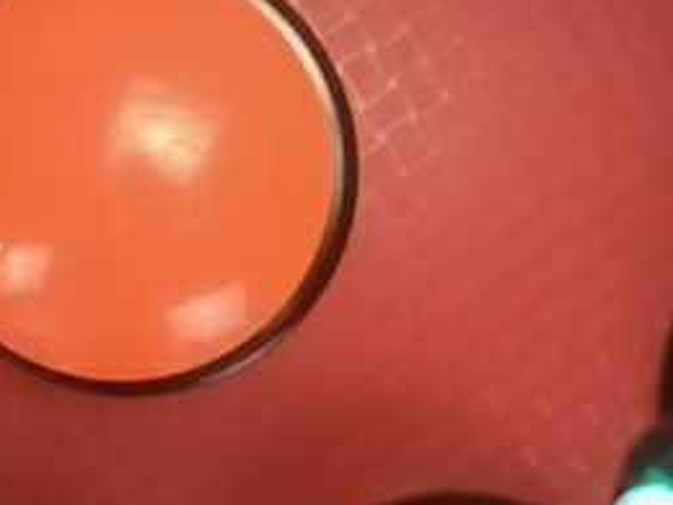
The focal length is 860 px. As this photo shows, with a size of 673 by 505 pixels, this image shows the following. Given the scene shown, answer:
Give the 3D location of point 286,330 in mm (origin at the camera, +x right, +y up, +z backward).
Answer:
(-10, -16, -171)

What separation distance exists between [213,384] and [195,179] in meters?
0.05

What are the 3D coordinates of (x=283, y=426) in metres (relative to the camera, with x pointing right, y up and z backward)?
(-0.011, -0.038, -0.185)

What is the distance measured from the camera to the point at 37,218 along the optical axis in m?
0.14

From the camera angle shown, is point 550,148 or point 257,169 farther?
point 550,148

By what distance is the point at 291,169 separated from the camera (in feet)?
0.50

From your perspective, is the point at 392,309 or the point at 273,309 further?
the point at 392,309

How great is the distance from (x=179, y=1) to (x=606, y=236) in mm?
107

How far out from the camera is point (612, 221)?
0.19 metres

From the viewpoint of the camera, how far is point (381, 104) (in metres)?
0.18

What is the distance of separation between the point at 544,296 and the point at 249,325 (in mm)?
73

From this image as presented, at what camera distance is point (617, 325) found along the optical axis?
0.19 metres

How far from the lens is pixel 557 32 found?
188 millimetres

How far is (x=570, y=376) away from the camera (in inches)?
7.61

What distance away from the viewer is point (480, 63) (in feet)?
0.61

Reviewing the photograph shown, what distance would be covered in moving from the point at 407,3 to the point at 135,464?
114mm

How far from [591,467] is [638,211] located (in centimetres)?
5.9

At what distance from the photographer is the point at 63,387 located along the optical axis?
178 millimetres

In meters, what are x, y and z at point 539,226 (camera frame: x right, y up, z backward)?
(0.045, 0.006, -0.190)

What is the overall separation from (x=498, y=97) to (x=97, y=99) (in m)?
0.09
